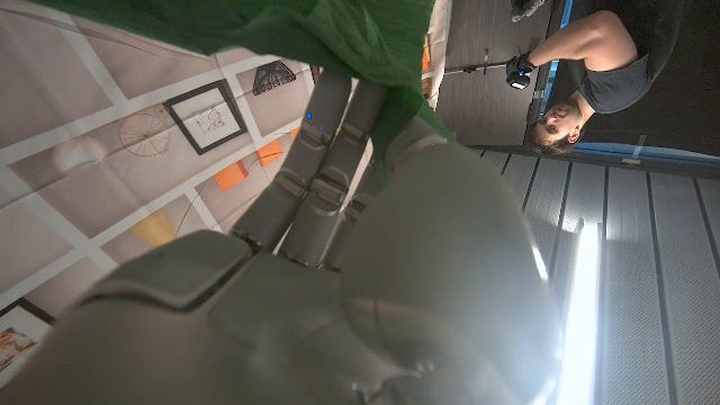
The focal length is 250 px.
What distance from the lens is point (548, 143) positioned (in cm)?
114.1

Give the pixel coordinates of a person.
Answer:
(585, 90)

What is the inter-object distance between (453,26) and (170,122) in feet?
5.913

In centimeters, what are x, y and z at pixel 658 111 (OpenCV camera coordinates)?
(167.6, -52.3, 142.6)

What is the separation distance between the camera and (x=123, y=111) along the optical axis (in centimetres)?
37.6

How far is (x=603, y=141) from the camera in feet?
5.380

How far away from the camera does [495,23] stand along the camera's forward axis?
60.66 inches

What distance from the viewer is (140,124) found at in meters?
0.394

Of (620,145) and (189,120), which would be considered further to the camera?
(620,145)

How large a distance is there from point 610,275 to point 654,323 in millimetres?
219

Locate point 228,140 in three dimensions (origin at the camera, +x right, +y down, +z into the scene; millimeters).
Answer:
(-272, -132, 502)

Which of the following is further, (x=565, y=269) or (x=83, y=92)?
(x=565, y=269)

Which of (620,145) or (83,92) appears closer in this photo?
(83,92)

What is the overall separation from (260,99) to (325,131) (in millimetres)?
506

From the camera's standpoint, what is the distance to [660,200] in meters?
1.397

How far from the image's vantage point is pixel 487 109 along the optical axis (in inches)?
73.23

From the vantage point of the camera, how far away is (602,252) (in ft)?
4.140

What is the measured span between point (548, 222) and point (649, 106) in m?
0.829
